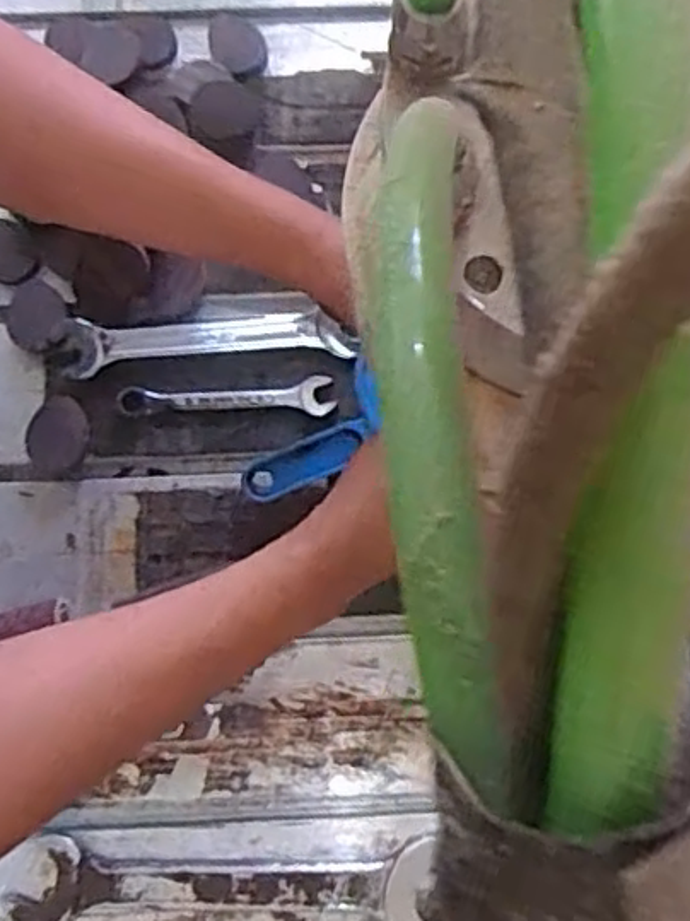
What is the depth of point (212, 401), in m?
0.58
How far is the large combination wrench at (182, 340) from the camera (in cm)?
58.8
